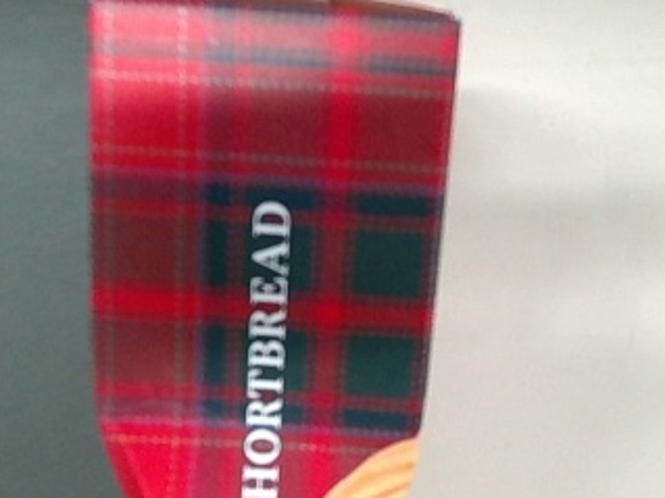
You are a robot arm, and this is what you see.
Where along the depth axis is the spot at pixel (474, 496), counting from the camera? Estimated at 278 millimetres.
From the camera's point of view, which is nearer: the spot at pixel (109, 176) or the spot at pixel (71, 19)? It's the spot at pixel (109, 176).
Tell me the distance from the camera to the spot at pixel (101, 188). About 89 millimetres from the camera.
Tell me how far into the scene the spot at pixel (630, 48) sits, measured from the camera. I'd estimate 265 millimetres.
